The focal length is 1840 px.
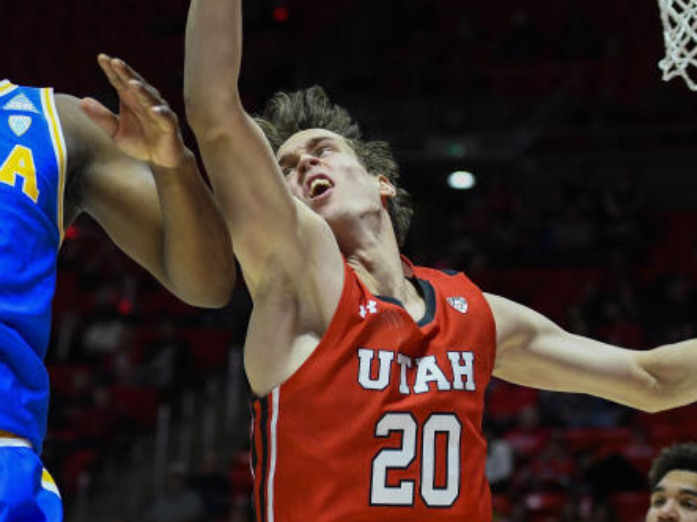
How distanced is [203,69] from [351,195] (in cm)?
78

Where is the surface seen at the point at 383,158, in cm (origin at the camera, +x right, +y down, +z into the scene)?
(9, -26, 462)

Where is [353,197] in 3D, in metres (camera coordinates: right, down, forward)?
(0.01, -0.15, 4.33)

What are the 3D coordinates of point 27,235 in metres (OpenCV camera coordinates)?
(-0.64, -0.05, 3.64)

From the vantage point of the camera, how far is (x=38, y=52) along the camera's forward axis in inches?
854

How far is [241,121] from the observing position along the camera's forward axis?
12.3ft

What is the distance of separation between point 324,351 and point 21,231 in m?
0.74

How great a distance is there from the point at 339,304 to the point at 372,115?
53.5ft

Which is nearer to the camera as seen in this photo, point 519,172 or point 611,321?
point 611,321

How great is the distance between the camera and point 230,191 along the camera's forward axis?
3842 mm

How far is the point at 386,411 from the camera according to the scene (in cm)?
396

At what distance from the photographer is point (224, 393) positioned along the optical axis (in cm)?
1703

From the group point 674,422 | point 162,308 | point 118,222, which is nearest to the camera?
point 118,222

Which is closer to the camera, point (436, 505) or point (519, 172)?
point (436, 505)

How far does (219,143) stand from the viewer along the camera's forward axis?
376cm

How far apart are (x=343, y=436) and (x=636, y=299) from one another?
43.3ft

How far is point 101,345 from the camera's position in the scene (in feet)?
57.2

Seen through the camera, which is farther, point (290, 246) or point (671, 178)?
point (671, 178)

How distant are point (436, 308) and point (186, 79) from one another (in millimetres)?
870

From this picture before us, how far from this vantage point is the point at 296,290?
4.00 m

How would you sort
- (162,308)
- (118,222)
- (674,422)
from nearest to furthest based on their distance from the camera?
(118,222)
(674,422)
(162,308)

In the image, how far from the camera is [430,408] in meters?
4.01

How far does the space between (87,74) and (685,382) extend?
17678 millimetres
